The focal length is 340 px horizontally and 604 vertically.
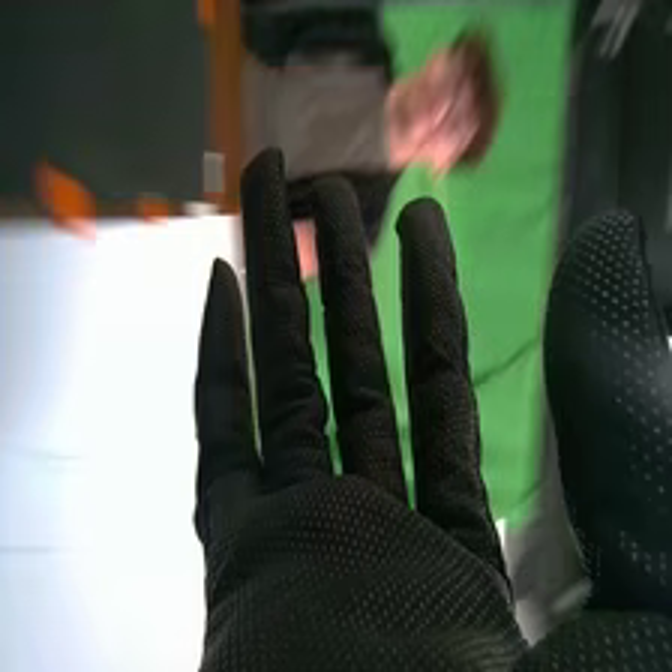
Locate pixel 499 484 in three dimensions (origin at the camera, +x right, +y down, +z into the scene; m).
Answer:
(0.814, 0.432, 1.715)

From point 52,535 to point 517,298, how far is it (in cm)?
177.3

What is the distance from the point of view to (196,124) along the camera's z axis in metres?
0.346

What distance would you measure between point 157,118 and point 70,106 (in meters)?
0.091

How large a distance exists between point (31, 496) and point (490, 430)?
70.94 inches

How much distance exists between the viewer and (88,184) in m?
0.202

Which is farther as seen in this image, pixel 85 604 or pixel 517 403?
pixel 517 403

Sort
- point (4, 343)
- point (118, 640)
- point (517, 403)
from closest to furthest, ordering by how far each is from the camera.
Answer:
point (4, 343) < point (118, 640) < point (517, 403)

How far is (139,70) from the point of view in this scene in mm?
251

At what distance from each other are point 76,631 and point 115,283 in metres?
0.119

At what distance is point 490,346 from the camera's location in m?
1.651

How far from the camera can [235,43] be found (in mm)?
470

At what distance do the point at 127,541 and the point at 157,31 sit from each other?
0.224 m

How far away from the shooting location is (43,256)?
0.567ft

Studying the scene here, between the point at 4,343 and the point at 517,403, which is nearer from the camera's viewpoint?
the point at 4,343

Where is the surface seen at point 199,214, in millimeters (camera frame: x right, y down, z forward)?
(-146, -70, 354)

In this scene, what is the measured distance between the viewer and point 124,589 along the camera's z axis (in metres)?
0.229

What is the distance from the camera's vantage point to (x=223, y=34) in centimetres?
42.5

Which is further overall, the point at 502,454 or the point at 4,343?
the point at 502,454

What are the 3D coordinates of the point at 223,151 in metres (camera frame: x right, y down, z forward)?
(-0.146, -0.129, 0.425)

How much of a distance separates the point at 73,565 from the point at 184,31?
270mm

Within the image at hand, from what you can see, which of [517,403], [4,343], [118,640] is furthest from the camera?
[517,403]

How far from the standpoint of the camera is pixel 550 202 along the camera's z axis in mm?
1579
